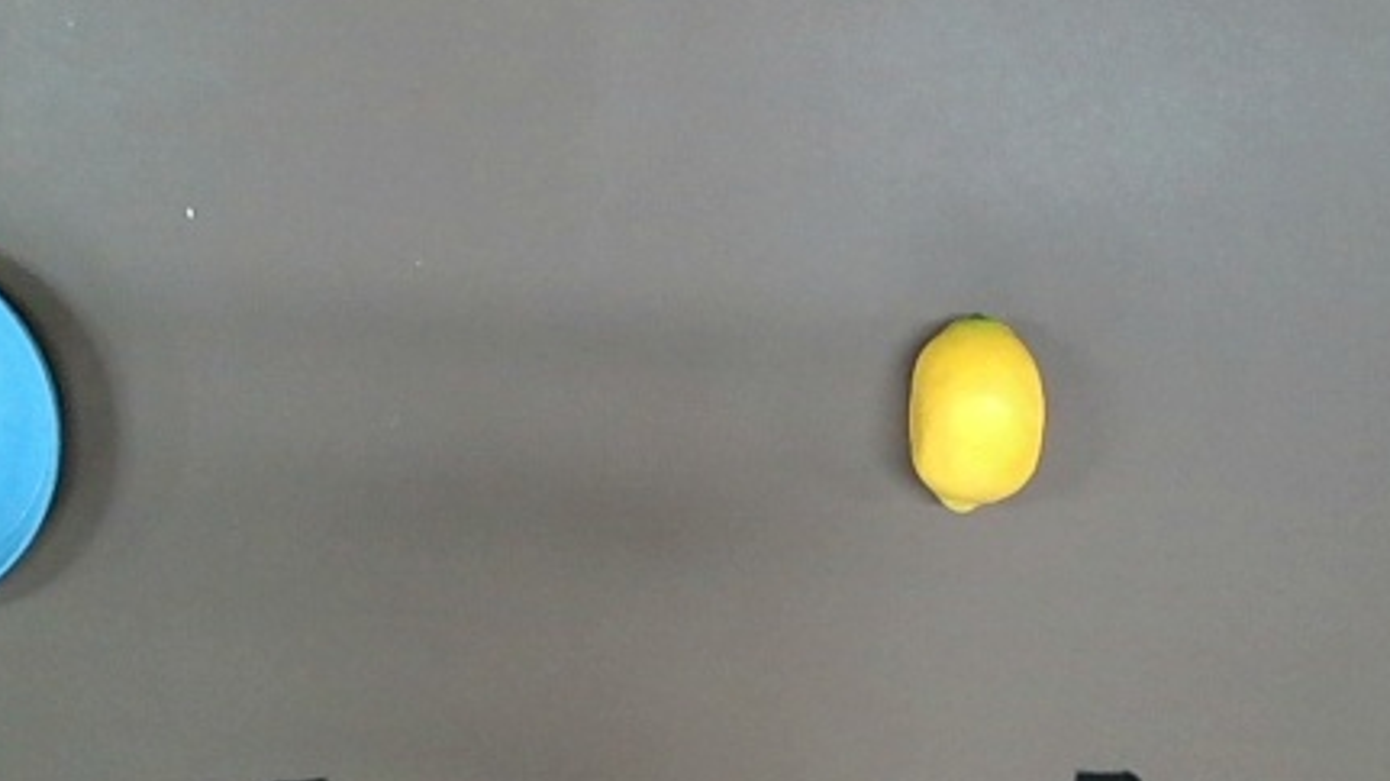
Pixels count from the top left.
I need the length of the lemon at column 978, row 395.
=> Somewhere around 8.7 cm.
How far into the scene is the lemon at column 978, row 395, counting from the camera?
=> It's 55.6 cm away.
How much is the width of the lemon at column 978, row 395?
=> Looks like 5.9 cm.
